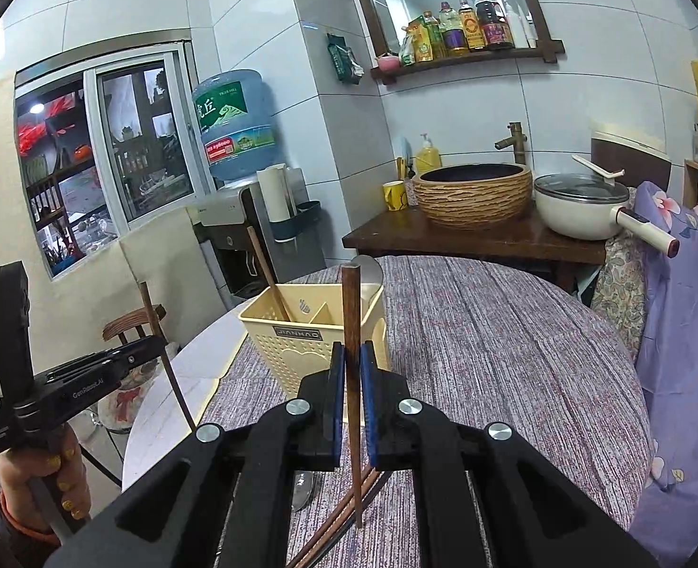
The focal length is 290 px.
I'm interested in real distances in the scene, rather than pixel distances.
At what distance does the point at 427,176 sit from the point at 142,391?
3.563 feet

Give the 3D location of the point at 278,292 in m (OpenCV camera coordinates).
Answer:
(-0.083, 0.010, 0.339)

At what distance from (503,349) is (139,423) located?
23.12 inches

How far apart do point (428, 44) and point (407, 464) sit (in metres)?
1.17

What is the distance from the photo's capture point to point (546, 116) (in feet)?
2.39

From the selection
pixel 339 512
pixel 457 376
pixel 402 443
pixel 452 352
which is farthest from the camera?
pixel 452 352

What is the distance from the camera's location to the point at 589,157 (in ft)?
2.29

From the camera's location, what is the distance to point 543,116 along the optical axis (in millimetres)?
732

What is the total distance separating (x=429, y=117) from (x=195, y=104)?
886mm

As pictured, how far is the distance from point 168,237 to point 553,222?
1.23 m

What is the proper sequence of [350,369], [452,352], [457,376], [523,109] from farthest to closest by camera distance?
[523,109] > [452,352] > [457,376] > [350,369]

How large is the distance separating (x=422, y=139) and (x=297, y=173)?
527 mm

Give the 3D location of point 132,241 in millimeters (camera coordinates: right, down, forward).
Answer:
(-767, -144, 815)

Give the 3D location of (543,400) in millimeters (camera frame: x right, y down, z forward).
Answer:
(225, 137, 264)

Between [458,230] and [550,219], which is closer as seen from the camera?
[550,219]

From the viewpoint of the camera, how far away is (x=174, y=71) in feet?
2.60

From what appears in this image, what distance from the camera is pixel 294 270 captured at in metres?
1.02

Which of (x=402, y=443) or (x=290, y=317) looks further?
(x=290, y=317)

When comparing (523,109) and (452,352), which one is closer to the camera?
(452,352)

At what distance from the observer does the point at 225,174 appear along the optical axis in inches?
35.07

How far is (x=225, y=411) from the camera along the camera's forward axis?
369 millimetres

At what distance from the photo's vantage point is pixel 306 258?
1057 millimetres

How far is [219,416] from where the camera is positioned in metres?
0.36
